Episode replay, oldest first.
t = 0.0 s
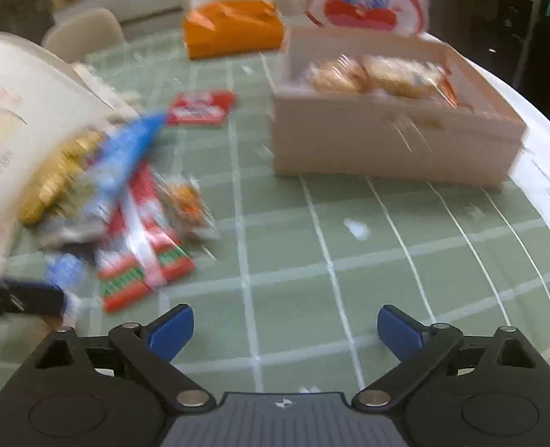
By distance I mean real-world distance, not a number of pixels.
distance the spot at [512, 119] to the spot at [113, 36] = 131.3 cm
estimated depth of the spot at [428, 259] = 17.6 cm
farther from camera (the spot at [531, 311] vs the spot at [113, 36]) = the spot at [113, 36]
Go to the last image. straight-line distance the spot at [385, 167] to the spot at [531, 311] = 15.0 cm
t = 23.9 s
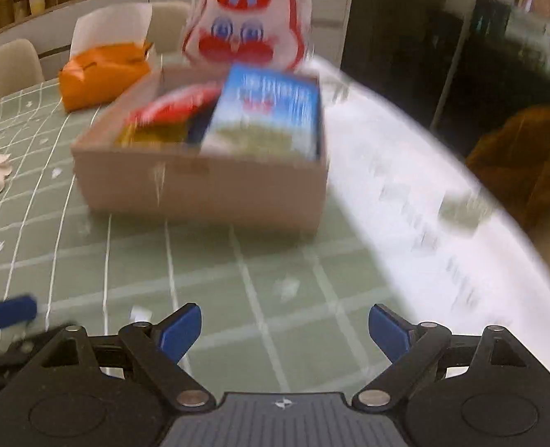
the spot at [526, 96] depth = 123.7 cm
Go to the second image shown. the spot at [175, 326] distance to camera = 9.8 cm
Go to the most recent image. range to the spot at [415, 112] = 213.8 cm
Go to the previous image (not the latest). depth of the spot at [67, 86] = 26.9 cm
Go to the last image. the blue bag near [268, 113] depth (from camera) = 24.6 cm
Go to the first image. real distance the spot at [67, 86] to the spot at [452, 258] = 40.9 cm
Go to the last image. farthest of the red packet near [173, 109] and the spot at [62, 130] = the spot at [62, 130]
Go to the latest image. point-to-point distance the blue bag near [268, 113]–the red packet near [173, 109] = 8.0 cm
